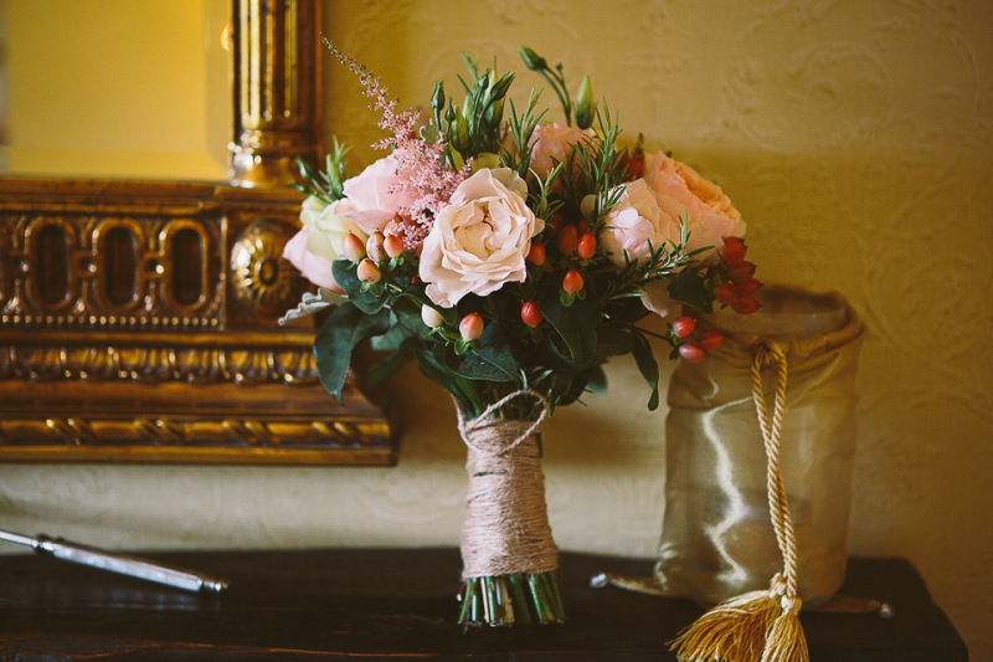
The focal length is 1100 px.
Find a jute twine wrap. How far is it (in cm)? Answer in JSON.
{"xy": [505, 494], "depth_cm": 70.8}
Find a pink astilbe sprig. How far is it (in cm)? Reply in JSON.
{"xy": [410, 157], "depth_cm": 63.0}
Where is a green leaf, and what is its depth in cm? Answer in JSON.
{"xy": [344, 342], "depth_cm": 71.2}
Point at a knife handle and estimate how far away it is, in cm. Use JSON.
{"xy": [129, 565], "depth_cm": 77.2}
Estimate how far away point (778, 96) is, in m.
0.821
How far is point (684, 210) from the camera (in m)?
0.643
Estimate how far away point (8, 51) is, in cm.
78.5
